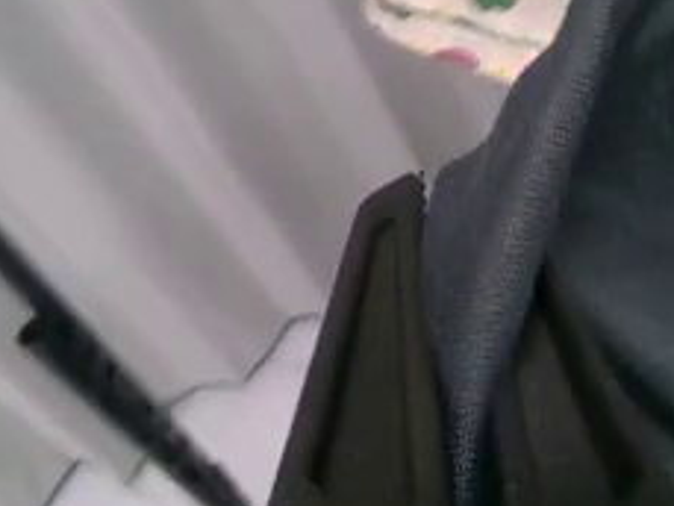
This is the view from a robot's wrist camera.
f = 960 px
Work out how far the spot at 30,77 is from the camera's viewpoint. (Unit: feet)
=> 3.9
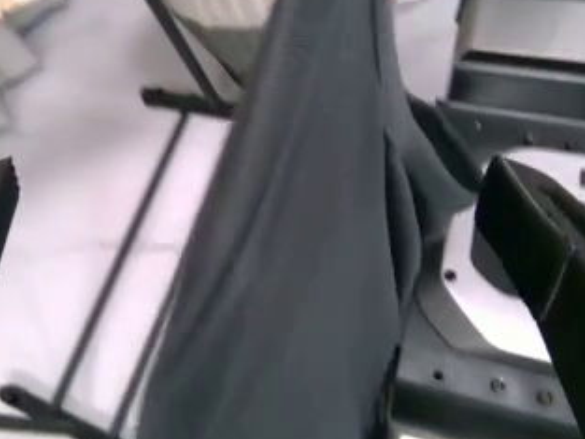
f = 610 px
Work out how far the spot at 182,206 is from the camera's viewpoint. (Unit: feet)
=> 4.2
